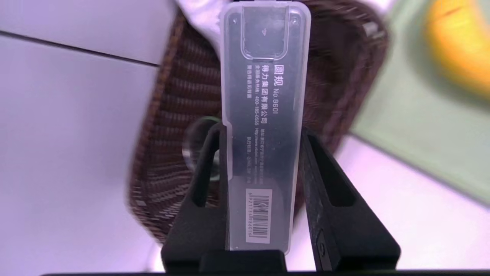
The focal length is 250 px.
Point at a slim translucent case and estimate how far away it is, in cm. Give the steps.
Pixel: (263, 127)
Edge pixels: (223, 125), (300, 127)
Span in pixels = √((300 − 223)² + (127 − 125)²) = 77 px
Real span ≈ 4.5 cm
Depth = focal length × real span ÷ span in pixels = 250 × 4.5 ÷ 77 = 14.6 cm
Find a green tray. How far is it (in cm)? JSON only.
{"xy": [405, 127], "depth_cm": 23.7}
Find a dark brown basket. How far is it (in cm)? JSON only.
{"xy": [176, 114], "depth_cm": 30.1}
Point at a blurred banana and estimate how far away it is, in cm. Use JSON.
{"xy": [459, 50], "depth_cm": 18.7}
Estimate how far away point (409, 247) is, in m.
0.245
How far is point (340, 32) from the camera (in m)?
0.198
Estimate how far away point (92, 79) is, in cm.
22.4
